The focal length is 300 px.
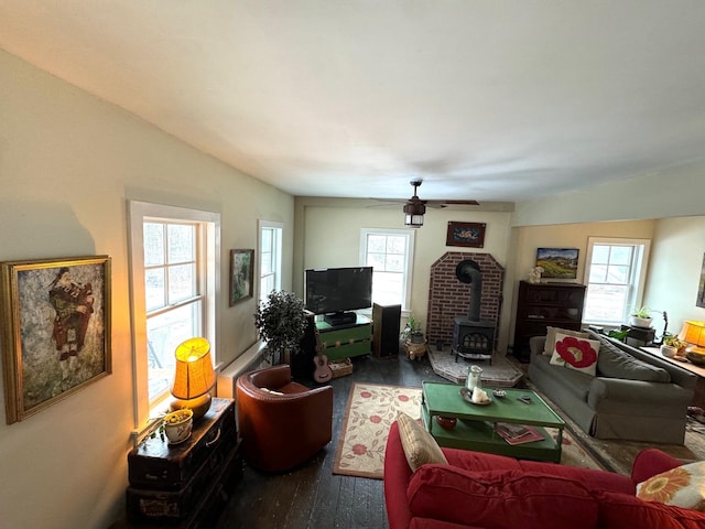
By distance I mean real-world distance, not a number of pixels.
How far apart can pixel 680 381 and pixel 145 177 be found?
4761 millimetres

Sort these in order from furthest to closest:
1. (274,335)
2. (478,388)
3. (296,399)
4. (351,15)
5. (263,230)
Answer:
(263,230), (274,335), (478,388), (296,399), (351,15)

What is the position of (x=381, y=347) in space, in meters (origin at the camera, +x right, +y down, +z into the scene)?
(0.45, 1.29, 4.70)

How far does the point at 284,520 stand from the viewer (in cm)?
202

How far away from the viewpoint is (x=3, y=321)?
1.08 m

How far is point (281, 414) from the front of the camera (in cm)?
231

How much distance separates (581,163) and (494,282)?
10.0 feet

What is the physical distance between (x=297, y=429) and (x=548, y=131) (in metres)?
2.61

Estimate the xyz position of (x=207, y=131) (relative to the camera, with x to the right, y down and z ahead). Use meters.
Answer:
(-0.88, -0.81, 1.85)

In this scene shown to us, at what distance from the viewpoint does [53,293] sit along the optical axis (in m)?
1.25

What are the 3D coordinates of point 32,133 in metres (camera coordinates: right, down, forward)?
(-1.24, -0.51, 1.17)

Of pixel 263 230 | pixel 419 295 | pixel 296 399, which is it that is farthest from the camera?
pixel 419 295

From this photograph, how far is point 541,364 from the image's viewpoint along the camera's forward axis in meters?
3.79

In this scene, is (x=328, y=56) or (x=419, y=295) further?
(x=419, y=295)

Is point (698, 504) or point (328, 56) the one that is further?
point (698, 504)

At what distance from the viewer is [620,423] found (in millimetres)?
2906

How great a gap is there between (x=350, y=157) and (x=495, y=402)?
8.18 feet

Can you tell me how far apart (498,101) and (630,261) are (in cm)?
569

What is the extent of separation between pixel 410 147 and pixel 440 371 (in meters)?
3.34

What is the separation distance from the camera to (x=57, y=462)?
134cm

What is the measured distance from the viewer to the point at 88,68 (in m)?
1.16

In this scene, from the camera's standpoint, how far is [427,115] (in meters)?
1.47

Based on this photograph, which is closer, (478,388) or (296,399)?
(296,399)
